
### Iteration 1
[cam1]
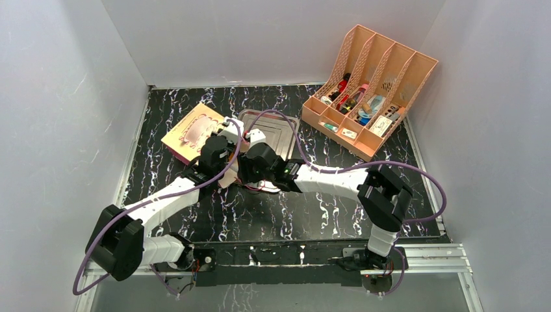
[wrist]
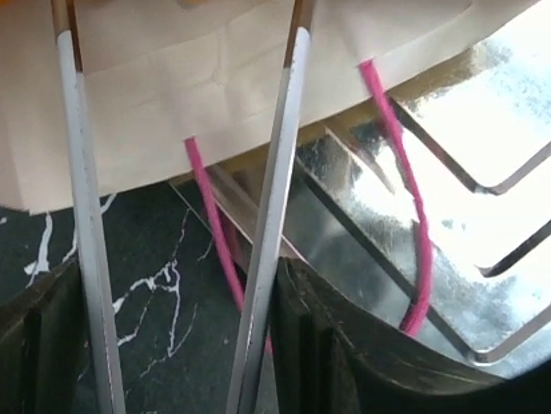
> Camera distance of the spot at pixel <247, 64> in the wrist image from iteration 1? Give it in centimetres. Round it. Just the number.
24
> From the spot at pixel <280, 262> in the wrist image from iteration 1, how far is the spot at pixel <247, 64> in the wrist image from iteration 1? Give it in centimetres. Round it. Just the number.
12

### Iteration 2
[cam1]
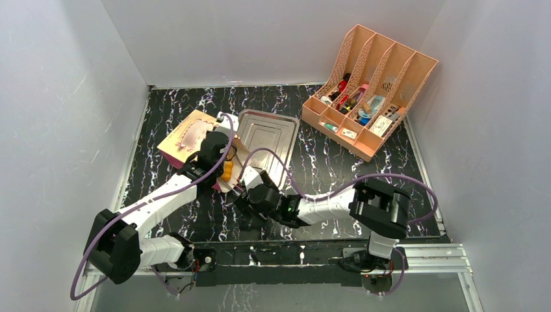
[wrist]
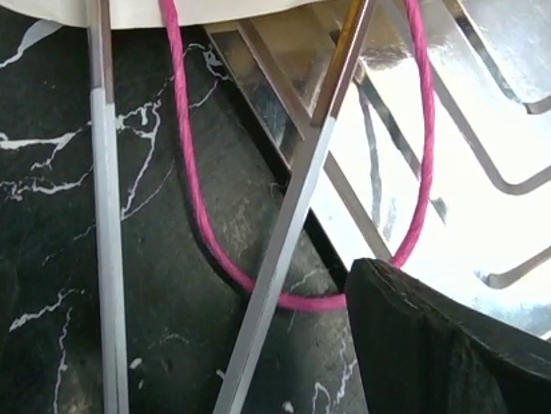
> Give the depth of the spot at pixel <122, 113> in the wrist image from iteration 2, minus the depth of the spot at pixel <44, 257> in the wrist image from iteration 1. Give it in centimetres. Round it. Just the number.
-7
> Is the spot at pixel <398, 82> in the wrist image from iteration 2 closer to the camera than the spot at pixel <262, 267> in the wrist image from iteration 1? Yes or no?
no
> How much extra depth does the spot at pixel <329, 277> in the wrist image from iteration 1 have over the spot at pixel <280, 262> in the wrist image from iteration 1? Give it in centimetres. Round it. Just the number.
10
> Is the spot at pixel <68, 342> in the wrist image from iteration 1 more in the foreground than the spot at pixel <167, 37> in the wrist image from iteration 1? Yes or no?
yes
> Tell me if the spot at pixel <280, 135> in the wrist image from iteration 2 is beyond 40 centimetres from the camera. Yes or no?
no
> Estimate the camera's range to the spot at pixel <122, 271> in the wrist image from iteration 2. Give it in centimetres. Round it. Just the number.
18
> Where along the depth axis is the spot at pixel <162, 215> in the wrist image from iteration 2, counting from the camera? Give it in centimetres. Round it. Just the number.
19
